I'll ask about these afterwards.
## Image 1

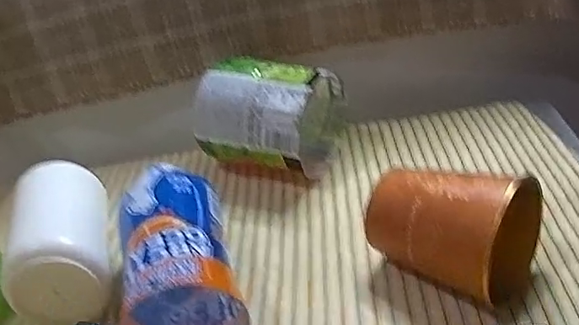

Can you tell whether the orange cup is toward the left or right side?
right

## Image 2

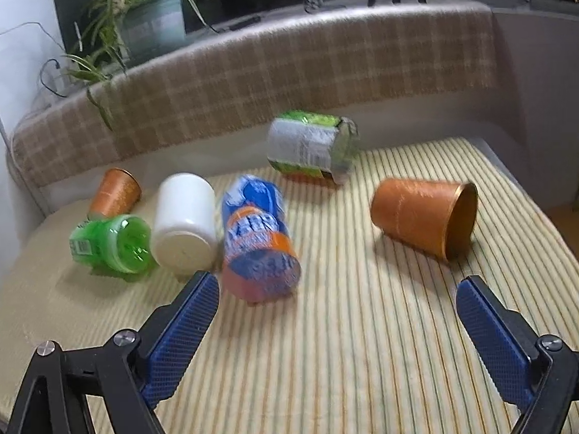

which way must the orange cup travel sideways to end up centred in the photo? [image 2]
left

